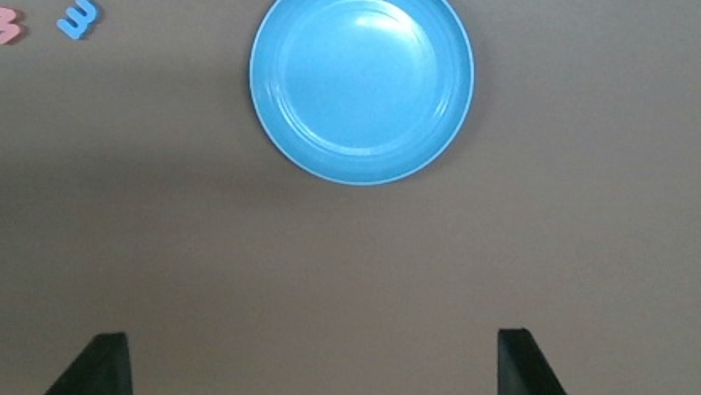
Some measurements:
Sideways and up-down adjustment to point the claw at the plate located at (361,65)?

Right 1.9 centimetres and up 5.5 centimetres

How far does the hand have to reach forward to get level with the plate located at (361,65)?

41.0 centimetres

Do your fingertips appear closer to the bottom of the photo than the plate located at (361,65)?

Yes

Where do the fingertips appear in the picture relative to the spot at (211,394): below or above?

Above

